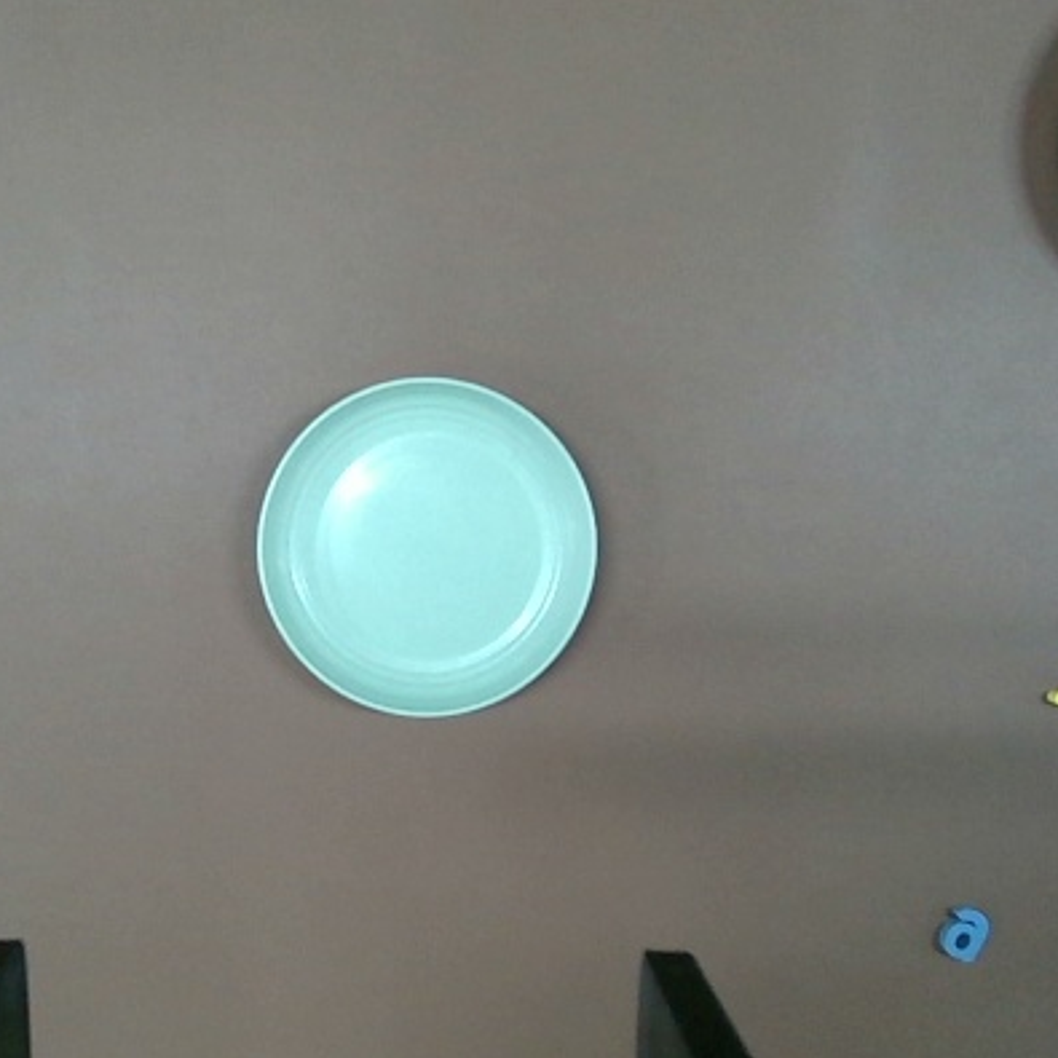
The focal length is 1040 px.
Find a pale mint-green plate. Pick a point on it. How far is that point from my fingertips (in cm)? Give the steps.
Where the fingertips would meet: pixel (336, 1001), depth ≈ 16.4 cm
Pale mint-green plate: pixel (427, 531), depth ≈ 63.0 cm
Forward = object depth - fingertip depth = 63.0 - 16.4 = 46.6 cm
Right of the fingertips ≈ 2.6 cm
Down from the fingertips ≈ -10.9 cm
Total distance = √(forward² + right² + down²) = √(46.6² + 2.6² + (-10.9)²) = 47.9 cm
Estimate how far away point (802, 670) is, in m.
0.643
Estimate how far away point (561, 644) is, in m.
0.616
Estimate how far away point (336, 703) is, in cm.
65.0
